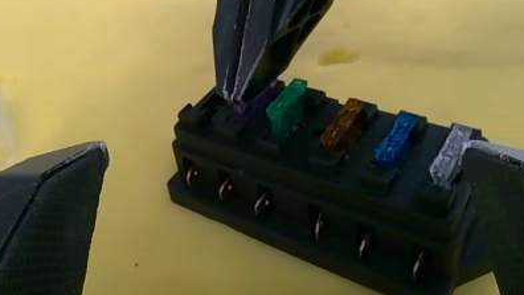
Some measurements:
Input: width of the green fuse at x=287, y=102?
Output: 0.010 m
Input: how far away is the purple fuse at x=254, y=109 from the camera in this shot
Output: 0.169 m
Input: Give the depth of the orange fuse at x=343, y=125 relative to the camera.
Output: 0.156 m
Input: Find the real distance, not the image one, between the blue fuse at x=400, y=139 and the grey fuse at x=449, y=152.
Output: 0.014 m
